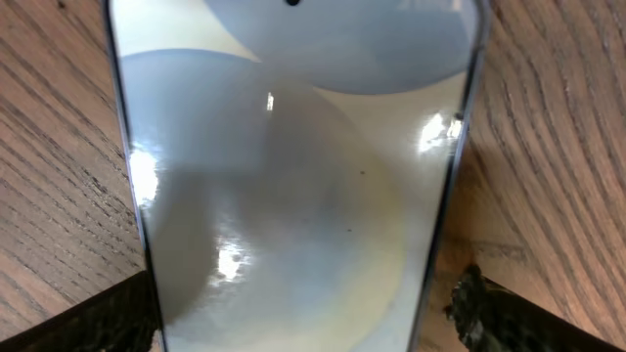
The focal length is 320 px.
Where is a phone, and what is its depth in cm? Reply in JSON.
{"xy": [294, 107], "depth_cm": 7.9}
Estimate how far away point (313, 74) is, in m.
0.08
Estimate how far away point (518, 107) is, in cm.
8.0
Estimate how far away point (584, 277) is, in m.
0.10
